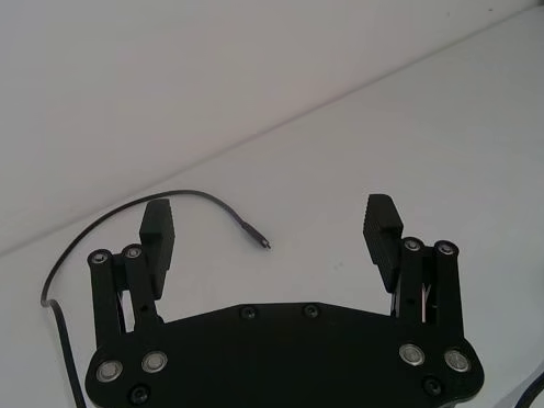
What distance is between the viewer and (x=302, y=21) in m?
0.562

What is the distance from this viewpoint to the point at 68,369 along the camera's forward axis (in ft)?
1.101

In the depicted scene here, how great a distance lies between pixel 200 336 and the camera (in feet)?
0.352

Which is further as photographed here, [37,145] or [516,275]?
[37,145]

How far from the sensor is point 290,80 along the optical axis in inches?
23.12

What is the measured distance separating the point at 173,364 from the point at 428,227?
307 mm

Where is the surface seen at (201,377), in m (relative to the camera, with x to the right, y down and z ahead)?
(-0.016, 0.039, 0.098)

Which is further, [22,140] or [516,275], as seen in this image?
[22,140]

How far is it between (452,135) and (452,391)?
43.8 centimetres

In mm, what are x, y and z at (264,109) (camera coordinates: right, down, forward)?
(-10, -128, 579)

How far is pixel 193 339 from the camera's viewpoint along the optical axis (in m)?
0.106

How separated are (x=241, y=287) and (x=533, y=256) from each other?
21.9 cm

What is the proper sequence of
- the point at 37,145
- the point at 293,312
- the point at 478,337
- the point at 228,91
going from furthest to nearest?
the point at 228,91, the point at 37,145, the point at 478,337, the point at 293,312

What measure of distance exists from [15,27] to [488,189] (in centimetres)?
45.4

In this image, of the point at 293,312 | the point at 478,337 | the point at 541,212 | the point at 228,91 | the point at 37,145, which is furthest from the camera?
the point at 228,91

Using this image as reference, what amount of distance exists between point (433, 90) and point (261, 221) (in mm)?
336

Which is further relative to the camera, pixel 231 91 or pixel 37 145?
pixel 231 91

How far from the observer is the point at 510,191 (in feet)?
1.247

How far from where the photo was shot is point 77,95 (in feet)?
1.410

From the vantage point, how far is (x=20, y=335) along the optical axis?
0.380 meters

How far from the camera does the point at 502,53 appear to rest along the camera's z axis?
0.659 metres

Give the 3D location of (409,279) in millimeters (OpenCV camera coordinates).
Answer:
(44, 24, 139)

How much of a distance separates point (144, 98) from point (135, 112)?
1.9cm
